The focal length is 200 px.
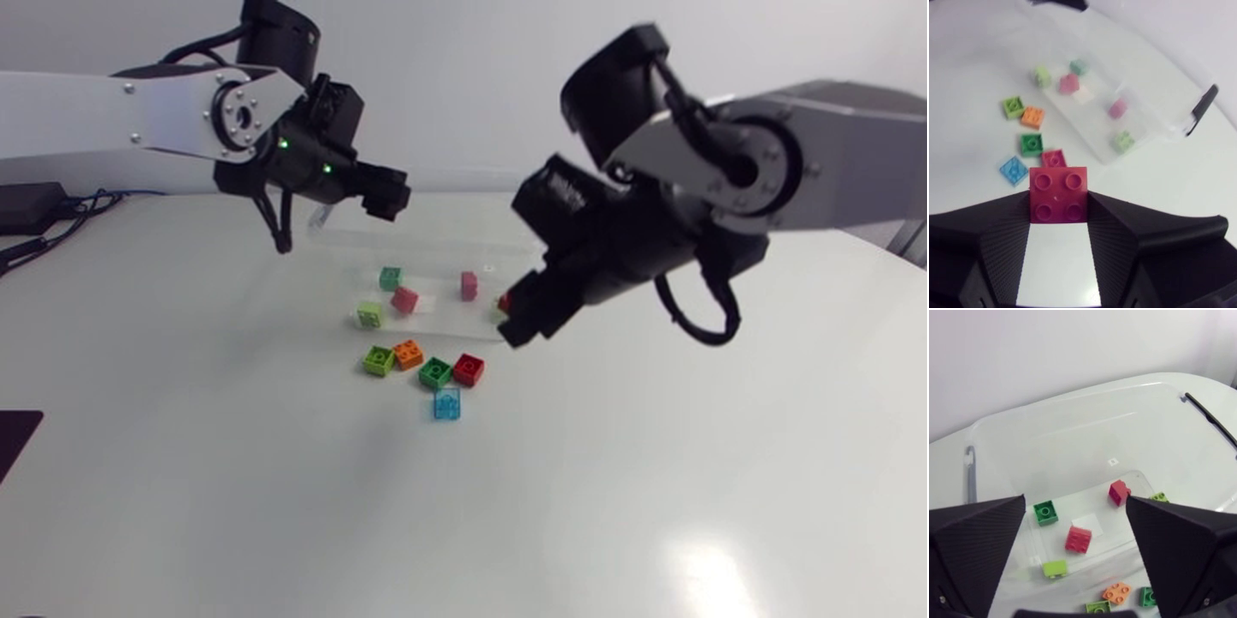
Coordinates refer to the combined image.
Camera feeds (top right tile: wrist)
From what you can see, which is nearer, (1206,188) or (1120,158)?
(1120,158)

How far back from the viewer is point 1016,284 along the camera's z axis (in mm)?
71

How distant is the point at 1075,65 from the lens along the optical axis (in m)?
0.21

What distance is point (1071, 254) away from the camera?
0.26m

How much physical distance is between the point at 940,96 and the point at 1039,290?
0.39 meters

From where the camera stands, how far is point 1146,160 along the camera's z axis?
1.150ft

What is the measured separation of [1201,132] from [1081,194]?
451mm

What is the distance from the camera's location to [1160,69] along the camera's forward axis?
293 millimetres

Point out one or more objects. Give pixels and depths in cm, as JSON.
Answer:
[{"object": "glossy plastic red brick", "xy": [1059, 195], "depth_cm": 9.9}]

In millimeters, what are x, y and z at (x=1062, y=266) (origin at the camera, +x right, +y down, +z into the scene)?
(-25, 163, 247)

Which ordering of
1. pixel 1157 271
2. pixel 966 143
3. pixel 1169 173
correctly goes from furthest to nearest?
pixel 1169 173
pixel 966 143
pixel 1157 271

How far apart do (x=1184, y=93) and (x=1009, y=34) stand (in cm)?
42.9

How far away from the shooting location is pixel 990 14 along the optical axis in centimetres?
43.3

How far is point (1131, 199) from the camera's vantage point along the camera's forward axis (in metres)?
0.31

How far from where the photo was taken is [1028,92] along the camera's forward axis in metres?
0.35

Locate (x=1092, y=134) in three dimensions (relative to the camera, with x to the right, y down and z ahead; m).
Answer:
(0.016, -0.034, 0.341)

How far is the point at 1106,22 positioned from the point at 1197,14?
1.026 feet

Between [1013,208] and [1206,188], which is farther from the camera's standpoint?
[1206,188]
